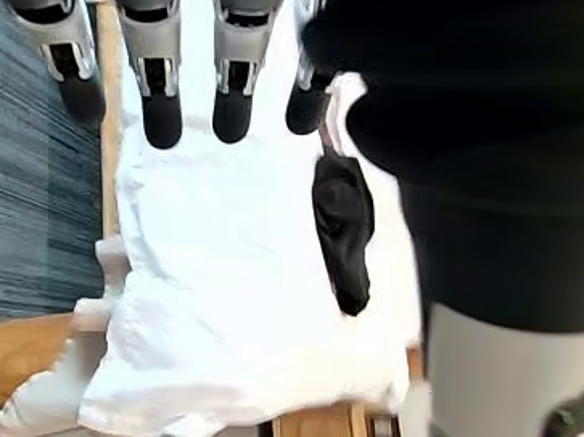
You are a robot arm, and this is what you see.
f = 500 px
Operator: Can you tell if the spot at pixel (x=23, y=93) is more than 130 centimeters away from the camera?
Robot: nope
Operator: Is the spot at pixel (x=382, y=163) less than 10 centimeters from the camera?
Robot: yep
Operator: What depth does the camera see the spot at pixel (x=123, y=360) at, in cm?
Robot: about 61.4 centimeters
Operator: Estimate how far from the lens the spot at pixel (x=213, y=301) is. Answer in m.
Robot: about 0.620 meters
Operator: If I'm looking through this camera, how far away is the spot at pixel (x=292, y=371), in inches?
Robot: about 25.4 inches
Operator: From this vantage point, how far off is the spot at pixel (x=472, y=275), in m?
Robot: about 0.080 meters
